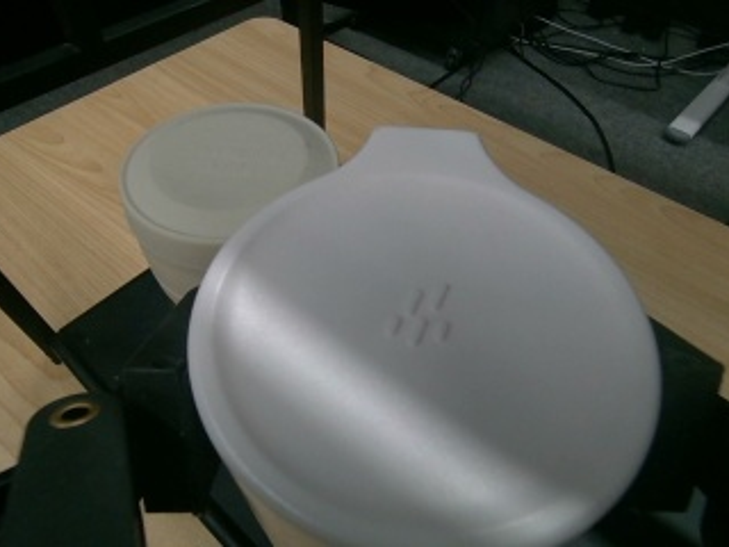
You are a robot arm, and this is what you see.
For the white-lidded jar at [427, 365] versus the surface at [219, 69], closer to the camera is the white-lidded jar at [427, 365].
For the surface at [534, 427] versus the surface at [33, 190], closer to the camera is the surface at [534, 427].
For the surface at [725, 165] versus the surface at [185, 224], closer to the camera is the surface at [185, 224].
